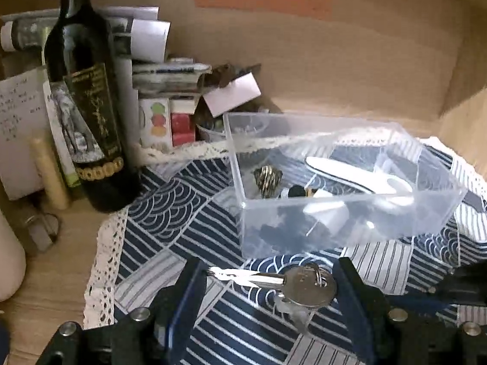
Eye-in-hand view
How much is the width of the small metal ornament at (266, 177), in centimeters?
The small metal ornament at (266, 177) has a width of 3.1 centimeters.

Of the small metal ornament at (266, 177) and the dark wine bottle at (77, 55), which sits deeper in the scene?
Looking at the small metal ornament at (266, 177) and the dark wine bottle at (77, 55), the one further back is the small metal ornament.

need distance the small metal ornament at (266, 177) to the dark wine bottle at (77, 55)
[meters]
Between the small metal ornament at (266, 177) and the dark wine bottle at (77, 55), the distance is 0.230 meters.

